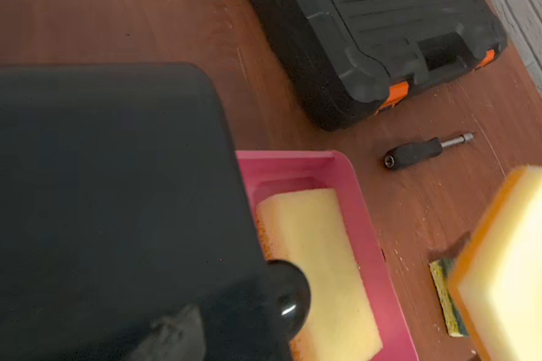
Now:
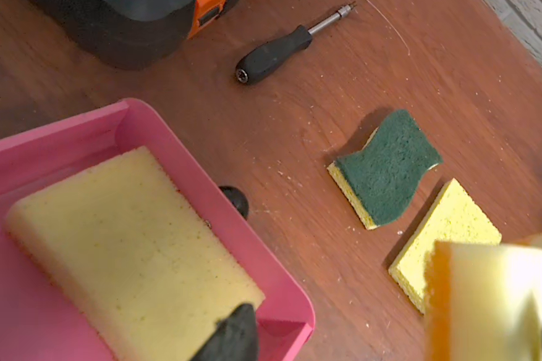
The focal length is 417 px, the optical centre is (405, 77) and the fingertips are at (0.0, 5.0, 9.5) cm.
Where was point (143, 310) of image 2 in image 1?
[320, 310]
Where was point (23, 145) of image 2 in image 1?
[276, 159]
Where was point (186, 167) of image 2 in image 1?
[358, 216]
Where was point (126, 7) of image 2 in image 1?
[351, 88]
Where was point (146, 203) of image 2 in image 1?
[328, 232]
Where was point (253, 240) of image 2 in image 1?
[388, 291]
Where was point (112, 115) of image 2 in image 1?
[323, 159]
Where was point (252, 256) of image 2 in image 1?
[382, 305]
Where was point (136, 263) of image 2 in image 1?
[321, 273]
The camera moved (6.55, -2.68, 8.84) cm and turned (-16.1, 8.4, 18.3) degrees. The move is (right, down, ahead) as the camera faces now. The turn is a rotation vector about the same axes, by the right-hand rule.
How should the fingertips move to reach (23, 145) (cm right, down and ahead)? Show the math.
Match in image 1: (276, 159)
Lens distortion: small
Without the rotation = (276, 159) rotated by (16.1, -8.4, -18.3) degrees = (226, 91)
Shift in x = 226 - 23 = 203 px
Pixels from centre = 226 - 405 = -179 px
Depth = (focal length * move right - pixels from centre * move ahead) / shift = (417 * 6.55 - (-179) * 8.84) / 203 = (2731.35 - (-1582.36)) / 203 = 4313.71 / 203 = 21.2 cm
Right of the camera: about -19.5 cm
Down from the camera: about 3.2 cm
Offset = (right, down, depth) - fingertips = (-19.5, 3.2, 21.2) - (0.0, 5.0, 9.5) = (-19.5, -1.8, 11.7) cm
Would the fingertips close on that exact spot? no
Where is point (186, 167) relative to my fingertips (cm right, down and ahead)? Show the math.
Match in image 1: (358, 216)
Lens distortion: small
Without the rotation = (358, 216) rotated by (16.1, -8.4, -18.3) degrees = (326, 114)
Shift in x = 326 - 186 = 140 px
Pixels from centre = 326 - 405 = -79 px
Depth = (focal length * move right - pixels from centre * move ahead) / shift = (417 * 6.55 - (-79) * 8.84) / 140 = (2731.35 - (-698.36)) / 140 = 3429.71 / 140 = 24.5 cm
Right of the camera: about -12.8 cm
Down from the camera: about 4.9 cm
Offset = (right, down, depth) - fingertips = (-12.8, 4.9, 24.5) - (0.0, 5.0, 9.5) = (-12.8, -0.1, 15.0) cm
Would the fingertips close on that exact spot? no
